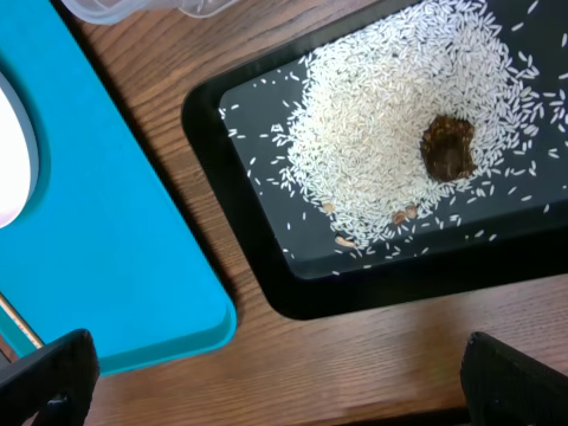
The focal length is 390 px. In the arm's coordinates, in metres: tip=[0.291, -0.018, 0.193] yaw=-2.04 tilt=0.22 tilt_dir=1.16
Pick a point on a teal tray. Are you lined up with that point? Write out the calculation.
Teal tray: pixel (95, 265)
Spot straight below the gripper: (340, 143)
Error right in the picture: about -0.232 m
Error up in the picture: about -0.138 m
Picture right, in the arm's axes = (cos(yaw), sin(yaw)) = (cos(-2.04), sin(-2.04)) = (-0.452, -0.892)
Picture up, in the arm's axes = (-sin(yaw), cos(yaw)) = (0.892, -0.452)
Move = error right * picture right + error up * picture up = -0.232 * (-0.452, -0.892) + (-0.138) * (0.892, -0.452) = (-0.018, 0.269) m
Target = tip + move = (0.291, -0.018) + (-0.018, 0.269) = (0.273, 0.251) m
Length of the move = sqrt((-0.018)^2 + 0.269^2) = 0.270 m
Lined up (within 0.02 m)? 0.270 >= 0.02, so no
